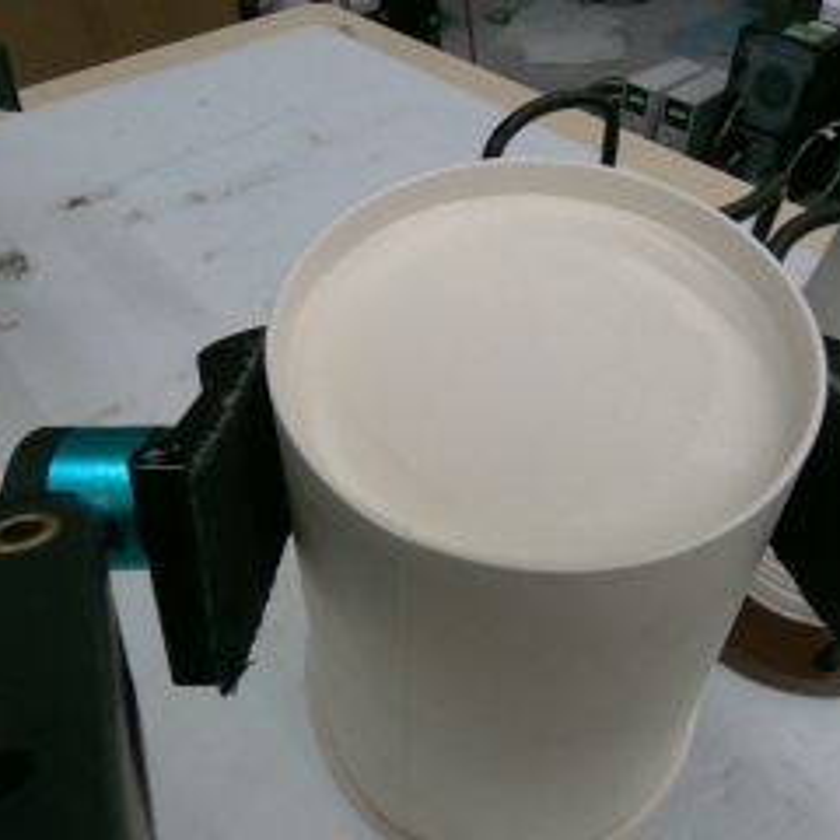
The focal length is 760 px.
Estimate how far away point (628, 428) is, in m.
0.08
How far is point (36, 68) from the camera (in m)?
1.65
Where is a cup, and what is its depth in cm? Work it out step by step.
Position in the image: (540, 509)
Edges: (292, 500), (785, 500)
Size in the image = 785 - 292 = 493 px
Physical size ≈ 5.1 cm
Distance = focal length × physical size / size in the image = 760 × 5.1 / 493 = 7.9 cm
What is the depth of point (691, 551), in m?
0.07
